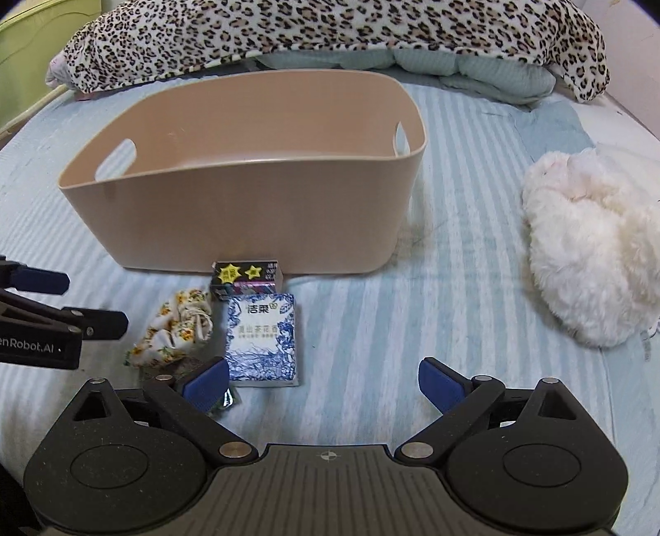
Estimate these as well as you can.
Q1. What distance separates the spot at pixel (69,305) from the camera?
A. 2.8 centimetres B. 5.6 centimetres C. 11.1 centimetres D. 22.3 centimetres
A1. D

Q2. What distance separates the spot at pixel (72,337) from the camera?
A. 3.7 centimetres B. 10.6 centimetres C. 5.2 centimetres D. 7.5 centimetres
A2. B

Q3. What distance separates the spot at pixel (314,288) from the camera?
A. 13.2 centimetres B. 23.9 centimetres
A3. B

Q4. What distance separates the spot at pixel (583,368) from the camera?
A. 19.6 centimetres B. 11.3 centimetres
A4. A

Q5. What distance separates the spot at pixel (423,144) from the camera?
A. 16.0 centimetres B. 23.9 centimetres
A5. A

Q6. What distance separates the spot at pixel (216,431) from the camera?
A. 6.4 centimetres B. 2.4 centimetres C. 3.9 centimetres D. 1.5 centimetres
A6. A

